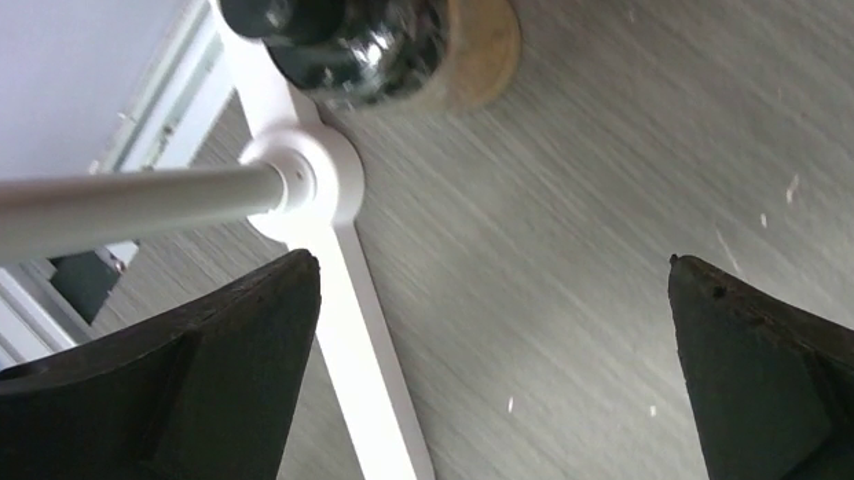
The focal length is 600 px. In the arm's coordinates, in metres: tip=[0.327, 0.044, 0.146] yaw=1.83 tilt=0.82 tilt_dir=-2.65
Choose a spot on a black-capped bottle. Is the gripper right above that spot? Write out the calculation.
Black-capped bottle: pixel (359, 10)
Where the gripper would land: (563, 214)
Offset right in the picture ≈ -0.042 m
Offset up in the picture ≈ 0.069 m
Picture right, in the arm's axes = (cos(yaw), sin(yaw)) = (cos(1.83), sin(1.83)) = (-0.256, 0.967)
Picture up, in the arm's axes = (-sin(yaw), cos(yaw)) = (-0.967, -0.256)
Move = offset right × picture right + offset up × picture up = -0.042 × (-0.256, 0.967) + 0.069 × (-0.967, -0.256) = (-0.056, -0.058) m
New position = tip + move = (0.327, 0.044) + (-0.056, -0.058) = (0.271, -0.014) m
Length of the move = √((-0.056)² + (-0.058)²) = 0.081 m
Lined up (within 0.02 m)? 0.081 ≥ 0.02, so no
